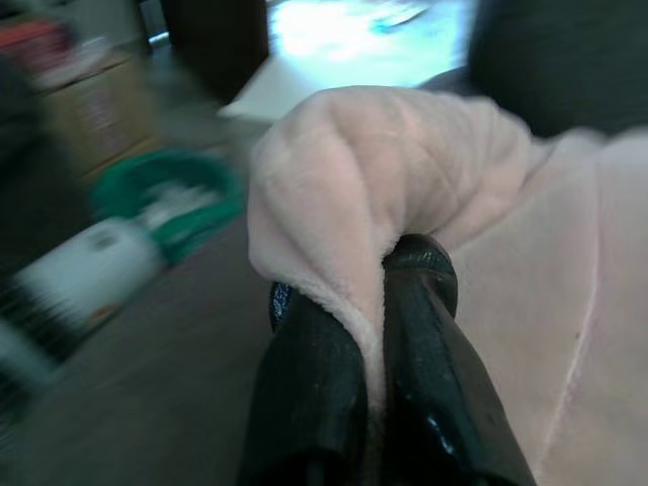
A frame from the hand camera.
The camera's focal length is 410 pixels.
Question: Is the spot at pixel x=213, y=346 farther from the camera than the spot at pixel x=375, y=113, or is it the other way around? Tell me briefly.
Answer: the spot at pixel x=213, y=346

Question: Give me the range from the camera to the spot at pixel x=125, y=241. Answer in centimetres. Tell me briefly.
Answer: 50.5 cm.

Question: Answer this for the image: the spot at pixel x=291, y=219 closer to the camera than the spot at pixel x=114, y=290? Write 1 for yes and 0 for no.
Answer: 1

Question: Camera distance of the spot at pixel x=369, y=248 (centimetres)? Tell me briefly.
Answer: Roughly 6.8 cm from the viewpoint.

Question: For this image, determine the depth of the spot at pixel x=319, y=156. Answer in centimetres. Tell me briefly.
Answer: About 7.3 cm from the camera.

